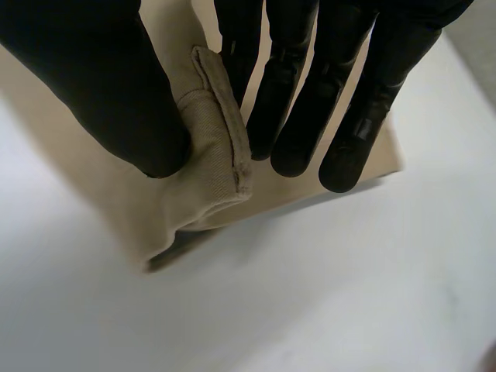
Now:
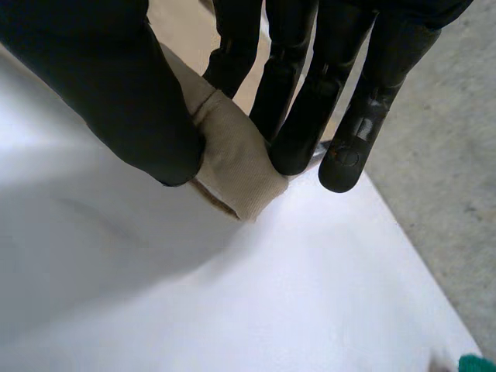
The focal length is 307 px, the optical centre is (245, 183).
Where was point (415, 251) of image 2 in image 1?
out of view
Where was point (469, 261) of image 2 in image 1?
out of view
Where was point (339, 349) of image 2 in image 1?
[434, 260]
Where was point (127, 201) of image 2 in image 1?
hidden
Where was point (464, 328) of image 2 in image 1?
out of view
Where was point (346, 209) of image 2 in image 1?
[468, 164]
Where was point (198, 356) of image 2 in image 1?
[333, 230]
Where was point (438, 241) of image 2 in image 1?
out of view
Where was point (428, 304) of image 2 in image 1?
out of view
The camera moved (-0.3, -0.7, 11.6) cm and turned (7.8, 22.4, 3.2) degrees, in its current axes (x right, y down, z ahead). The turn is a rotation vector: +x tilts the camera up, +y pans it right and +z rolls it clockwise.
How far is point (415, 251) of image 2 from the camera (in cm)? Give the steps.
In image 1: out of view, so can't triangulate
Depth ≈ 53.9 cm
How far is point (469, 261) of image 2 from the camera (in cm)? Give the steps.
In image 1: out of view, so can't triangulate
Depth ≈ 49.9 cm
